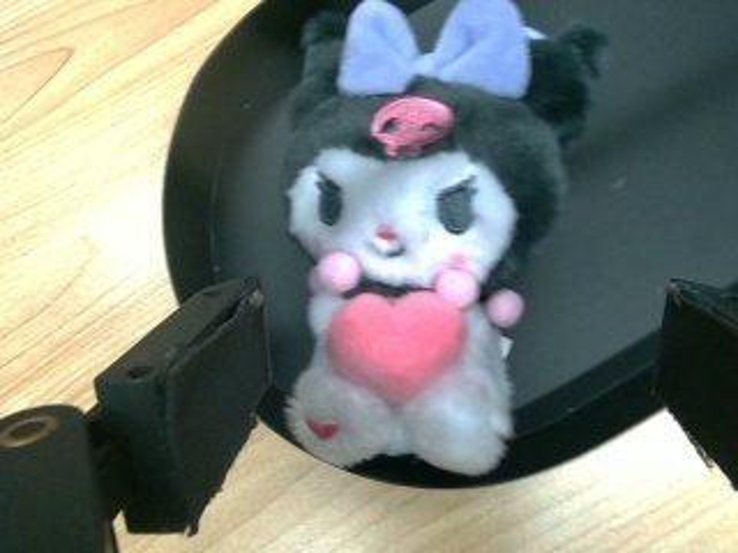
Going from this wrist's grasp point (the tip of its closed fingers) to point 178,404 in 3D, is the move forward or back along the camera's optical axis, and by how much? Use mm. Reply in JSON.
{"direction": "back", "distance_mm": 42}

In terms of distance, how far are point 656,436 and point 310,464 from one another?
0.113 metres

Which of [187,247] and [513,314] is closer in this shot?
[513,314]

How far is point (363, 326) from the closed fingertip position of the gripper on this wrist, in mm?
22

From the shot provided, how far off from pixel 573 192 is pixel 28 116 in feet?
0.610

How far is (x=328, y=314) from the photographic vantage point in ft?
0.395

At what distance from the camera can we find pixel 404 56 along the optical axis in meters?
0.128

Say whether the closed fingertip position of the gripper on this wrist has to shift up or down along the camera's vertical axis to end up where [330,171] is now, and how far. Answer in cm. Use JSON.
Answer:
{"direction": "up", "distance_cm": 3.3}

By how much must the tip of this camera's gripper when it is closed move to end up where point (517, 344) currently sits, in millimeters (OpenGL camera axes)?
(28, -15, -48)

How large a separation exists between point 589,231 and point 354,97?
3.51 inches

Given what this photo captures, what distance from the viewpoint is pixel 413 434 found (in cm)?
11.2

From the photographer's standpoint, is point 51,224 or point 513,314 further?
point 51,224

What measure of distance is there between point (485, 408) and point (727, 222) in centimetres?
11.6

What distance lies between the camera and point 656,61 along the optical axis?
0.162m

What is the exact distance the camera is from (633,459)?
155 millimetres

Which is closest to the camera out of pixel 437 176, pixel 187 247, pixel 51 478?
pixel 51 478

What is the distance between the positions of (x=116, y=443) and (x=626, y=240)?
0.500ft

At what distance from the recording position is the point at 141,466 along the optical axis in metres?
0.070

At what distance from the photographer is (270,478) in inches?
6.51

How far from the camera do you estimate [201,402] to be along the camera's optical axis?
7.6 cm

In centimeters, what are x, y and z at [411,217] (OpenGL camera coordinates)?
(1.0, 1.3, -11.4)

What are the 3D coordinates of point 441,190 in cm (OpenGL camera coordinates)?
(1.6, 1.9, -11.2)

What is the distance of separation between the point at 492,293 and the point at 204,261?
0.296ft

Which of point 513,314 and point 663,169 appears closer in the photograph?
point 513,314

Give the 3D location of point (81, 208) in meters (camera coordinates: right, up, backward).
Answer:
(-0.096, 0.023, -0.176)

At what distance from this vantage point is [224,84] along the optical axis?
155 mm

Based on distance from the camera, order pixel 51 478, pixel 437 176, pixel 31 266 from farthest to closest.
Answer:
1. pixel 31 266
2. pixel 437 176
3. pixel 51 478
